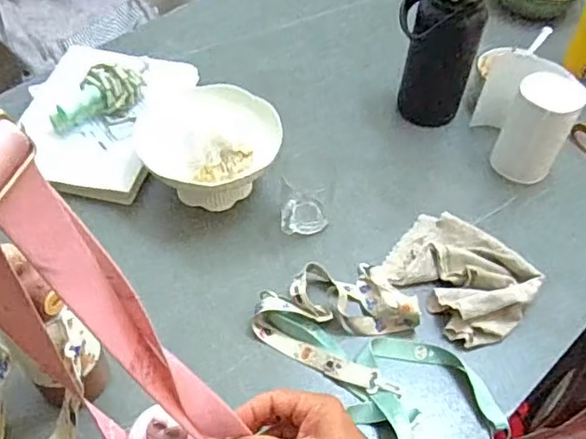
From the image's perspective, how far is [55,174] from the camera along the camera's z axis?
851 mm

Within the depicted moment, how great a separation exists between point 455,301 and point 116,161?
49.8 cm

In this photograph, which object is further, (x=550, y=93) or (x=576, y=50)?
(x=576, y=50)

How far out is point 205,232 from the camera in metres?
0.831

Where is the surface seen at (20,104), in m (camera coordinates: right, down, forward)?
(-0.415, -0.166, 0.945)

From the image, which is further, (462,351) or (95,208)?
(95,208)

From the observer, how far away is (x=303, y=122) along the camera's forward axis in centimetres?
95.9

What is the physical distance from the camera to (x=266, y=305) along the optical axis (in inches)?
28.24

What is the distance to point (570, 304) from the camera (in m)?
0.749

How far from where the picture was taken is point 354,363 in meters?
0.679

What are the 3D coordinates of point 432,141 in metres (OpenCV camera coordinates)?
(0.211, -0.110, 0.943)

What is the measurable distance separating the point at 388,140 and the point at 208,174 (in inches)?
11.94

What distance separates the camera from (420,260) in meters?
0.770

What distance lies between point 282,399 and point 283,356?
25.7 centimetres

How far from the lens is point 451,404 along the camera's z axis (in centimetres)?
66.9

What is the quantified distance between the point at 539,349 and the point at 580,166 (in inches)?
12.37

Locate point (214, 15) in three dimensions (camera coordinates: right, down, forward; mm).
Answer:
(-143, -357, 1157)

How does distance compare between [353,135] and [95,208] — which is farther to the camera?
[353,135]

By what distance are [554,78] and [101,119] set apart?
631 millimetres

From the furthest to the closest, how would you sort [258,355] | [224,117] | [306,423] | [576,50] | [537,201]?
[576,50], [537,201], [224,117], [258,355], [306,423]

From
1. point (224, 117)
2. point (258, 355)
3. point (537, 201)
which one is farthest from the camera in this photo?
point (537, 201)

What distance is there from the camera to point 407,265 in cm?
77.7

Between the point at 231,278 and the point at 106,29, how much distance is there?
867 millimetres
